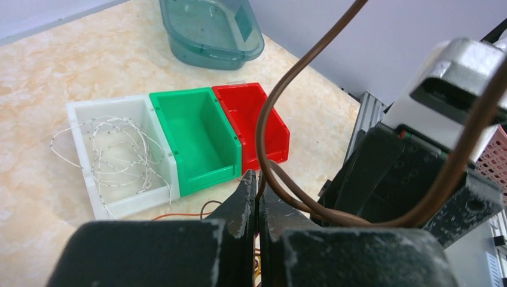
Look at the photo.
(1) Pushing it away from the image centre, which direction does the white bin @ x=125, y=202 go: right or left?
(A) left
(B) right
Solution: A
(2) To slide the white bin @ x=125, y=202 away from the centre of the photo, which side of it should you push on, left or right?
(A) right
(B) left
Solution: A
